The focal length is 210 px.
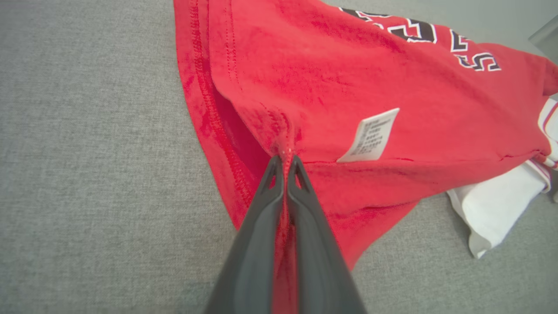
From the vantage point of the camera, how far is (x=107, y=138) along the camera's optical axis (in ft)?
0.41

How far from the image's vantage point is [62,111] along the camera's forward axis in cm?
12.6

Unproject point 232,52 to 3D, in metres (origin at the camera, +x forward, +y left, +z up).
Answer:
(0.157, 0.034, 0.073)

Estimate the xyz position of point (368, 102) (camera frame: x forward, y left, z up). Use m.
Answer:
(0.164, -0.070, 0.037)

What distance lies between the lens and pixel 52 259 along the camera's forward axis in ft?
0.32

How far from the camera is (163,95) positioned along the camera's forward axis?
14.5 cm

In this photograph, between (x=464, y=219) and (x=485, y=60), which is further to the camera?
(x=485, y=60)

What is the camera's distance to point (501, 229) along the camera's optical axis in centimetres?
14.5

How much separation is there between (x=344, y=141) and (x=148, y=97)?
13.5 centimetres

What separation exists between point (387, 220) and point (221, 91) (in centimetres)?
14.2

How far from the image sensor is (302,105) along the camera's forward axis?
154 mm

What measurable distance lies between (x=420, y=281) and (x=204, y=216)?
0.14 metres

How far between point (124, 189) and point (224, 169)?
0.185 feet

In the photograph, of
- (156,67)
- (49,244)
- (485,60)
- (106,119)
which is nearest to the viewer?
(49,244)

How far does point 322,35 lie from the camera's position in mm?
178

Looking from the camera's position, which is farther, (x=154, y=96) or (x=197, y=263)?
(x=154, y=96)

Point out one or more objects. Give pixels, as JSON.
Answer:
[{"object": "white care label", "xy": [369, 135]}]

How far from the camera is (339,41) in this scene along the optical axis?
177 millimetres
